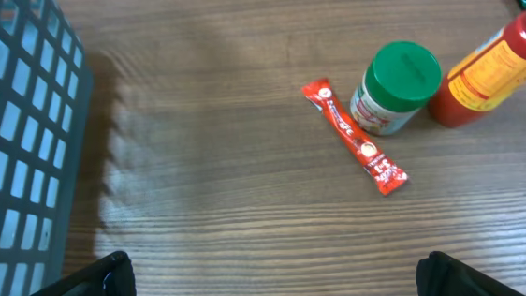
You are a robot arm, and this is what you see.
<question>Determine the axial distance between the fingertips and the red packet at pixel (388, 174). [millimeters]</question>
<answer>214mm</answer>
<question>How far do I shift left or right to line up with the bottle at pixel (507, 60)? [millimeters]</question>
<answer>right: 194mm</answer>
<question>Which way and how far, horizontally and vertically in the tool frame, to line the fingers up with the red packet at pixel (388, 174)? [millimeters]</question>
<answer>right: 116mm; down: 84mm</answer>
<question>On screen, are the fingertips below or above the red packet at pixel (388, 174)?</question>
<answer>below</answer>
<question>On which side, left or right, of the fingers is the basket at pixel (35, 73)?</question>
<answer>left</answer>
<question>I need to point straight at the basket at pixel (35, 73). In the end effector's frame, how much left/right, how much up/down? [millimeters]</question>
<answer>left: 197mm; up: 28mm</answer>
